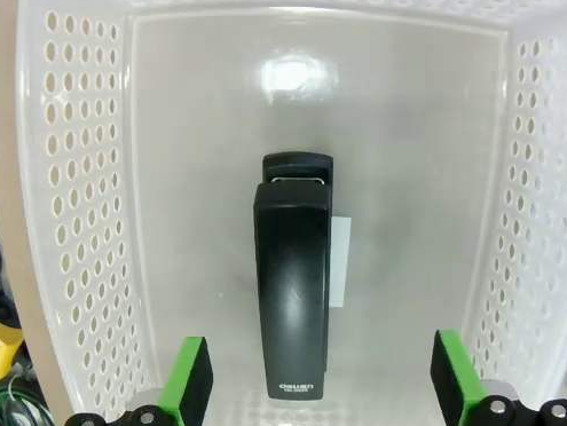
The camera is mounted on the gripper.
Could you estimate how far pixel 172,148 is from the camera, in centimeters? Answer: 20.1 centimeters
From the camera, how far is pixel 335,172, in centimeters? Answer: 19.7 centimeters
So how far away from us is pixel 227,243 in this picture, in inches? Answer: 8.4 inches
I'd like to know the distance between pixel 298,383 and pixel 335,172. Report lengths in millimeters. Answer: 104 millimeters
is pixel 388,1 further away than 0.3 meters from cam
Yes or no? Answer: no
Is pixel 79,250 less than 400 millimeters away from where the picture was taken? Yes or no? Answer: yes
